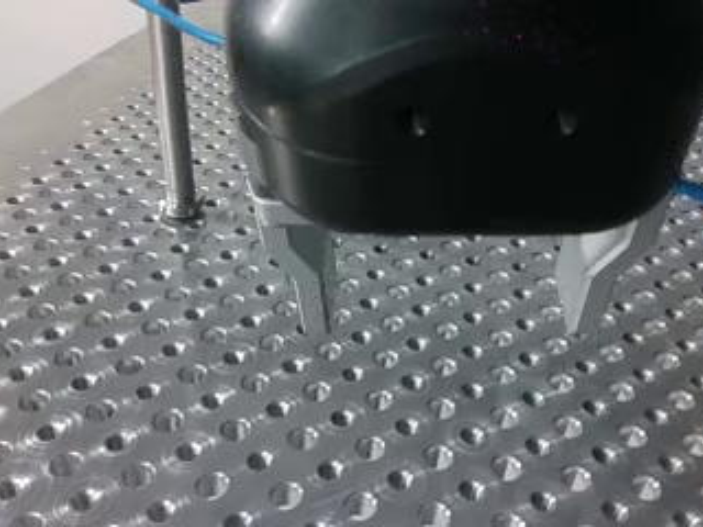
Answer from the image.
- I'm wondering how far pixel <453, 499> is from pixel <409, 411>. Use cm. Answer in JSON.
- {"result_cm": 3.4}
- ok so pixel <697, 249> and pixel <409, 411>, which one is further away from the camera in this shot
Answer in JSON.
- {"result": "pixel <697, 249>"}
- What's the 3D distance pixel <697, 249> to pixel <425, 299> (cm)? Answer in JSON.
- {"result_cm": 14.1}
